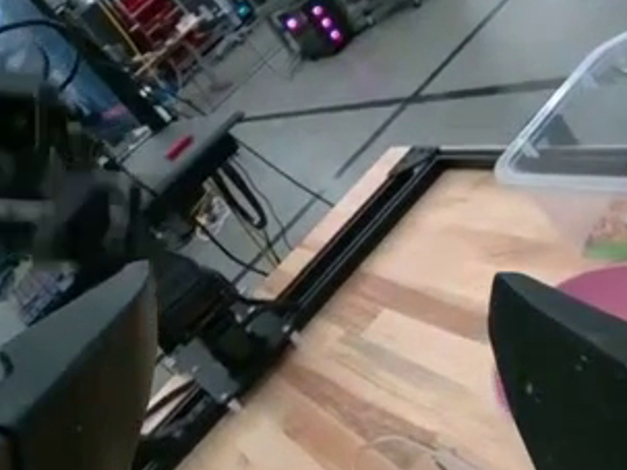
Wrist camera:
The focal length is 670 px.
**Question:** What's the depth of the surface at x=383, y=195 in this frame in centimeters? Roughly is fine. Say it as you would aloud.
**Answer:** ninety-five centimetres

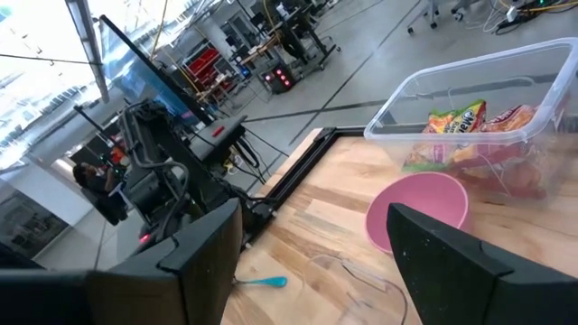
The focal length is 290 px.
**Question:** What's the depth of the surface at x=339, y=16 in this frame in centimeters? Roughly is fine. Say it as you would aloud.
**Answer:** six hundred nine centimetres

